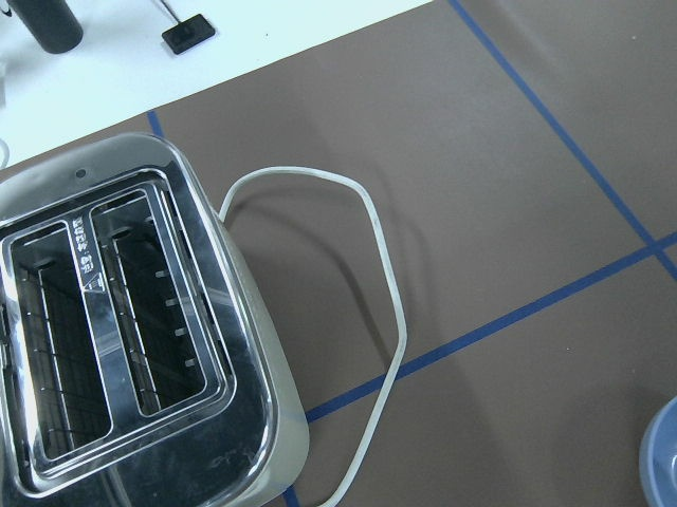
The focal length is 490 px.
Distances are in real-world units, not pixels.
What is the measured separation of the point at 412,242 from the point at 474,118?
16.6 cm

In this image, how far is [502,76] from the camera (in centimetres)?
55.1

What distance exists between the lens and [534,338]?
434 mm

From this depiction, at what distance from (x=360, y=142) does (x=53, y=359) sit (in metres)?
0.34

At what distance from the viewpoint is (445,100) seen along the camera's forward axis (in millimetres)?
532

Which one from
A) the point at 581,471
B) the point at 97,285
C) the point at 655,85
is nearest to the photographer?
the point at 97,285

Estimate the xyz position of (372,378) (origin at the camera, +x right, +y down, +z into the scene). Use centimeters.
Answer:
(2.9, 10.3, 41.2)

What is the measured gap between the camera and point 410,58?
0.55 metres

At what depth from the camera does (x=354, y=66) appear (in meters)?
0.54

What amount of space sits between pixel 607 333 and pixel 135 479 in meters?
0.40

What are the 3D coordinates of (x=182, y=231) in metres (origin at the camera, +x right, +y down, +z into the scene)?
(-0.095, -0.015, 0.300)

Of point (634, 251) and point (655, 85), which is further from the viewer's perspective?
point (655, 85)

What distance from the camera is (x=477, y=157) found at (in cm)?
50.6

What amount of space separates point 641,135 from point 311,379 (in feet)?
1.44

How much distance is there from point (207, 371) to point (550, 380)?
302 millimetres

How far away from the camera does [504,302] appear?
1.464 feet

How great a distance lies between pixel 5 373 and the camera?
0.27m

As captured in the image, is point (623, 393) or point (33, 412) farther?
point (623, 393)

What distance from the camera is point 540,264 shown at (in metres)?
0.46

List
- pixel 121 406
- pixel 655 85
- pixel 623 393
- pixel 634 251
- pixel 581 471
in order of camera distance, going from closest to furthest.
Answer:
pixel 121 406 < pixel 581 471 < pixel 623 393 < pixel 634 251 < pixel 655 85

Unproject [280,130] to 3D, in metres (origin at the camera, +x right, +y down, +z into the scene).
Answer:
(-0.059, -0.129, 0.504)

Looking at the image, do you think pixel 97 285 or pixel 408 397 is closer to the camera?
pixel 97 285

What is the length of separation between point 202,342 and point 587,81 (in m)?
0.52
